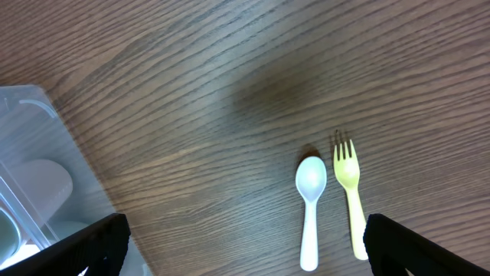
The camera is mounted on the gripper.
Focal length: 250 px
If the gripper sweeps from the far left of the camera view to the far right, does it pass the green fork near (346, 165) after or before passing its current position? after
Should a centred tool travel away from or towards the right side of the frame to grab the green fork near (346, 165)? towards
